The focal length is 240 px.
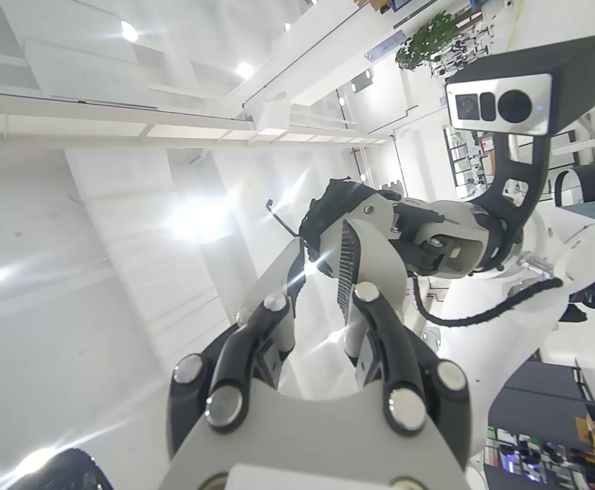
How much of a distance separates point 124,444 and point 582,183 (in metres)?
6.456

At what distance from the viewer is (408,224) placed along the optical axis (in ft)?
0.442

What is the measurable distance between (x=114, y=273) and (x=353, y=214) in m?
4.760

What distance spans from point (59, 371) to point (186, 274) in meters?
1.922

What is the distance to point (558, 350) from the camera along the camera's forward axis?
155.36 inches

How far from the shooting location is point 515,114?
11.8 cm

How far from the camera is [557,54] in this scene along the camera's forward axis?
0.324ft

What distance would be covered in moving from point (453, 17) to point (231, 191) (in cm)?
519.4

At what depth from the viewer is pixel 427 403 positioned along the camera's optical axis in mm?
62

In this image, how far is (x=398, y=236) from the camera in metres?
0.136

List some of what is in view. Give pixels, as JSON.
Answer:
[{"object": "zip tie", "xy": [278, 220]}]

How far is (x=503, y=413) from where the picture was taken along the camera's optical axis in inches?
158.54

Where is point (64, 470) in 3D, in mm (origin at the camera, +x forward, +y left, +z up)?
(430, 375, -365)

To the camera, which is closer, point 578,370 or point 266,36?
point 578,370

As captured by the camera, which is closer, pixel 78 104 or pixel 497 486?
pixel 78 104

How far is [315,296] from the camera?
519.9 cm

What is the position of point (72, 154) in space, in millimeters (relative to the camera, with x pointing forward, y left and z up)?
(3477, 3010, 1239)

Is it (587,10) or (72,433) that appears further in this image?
(72,433)
